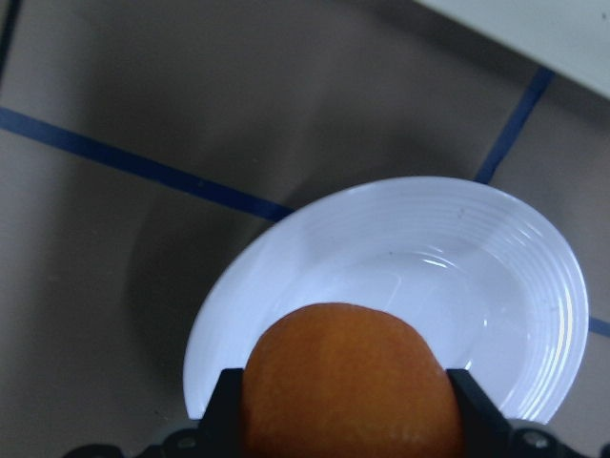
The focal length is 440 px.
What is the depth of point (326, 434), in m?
0.121
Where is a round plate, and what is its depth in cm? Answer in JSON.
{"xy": [450, 255], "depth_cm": 23.5}
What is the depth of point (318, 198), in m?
0.235
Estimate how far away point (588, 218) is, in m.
0.262
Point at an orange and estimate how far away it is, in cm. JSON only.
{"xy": [344, 381], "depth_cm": 13.0}
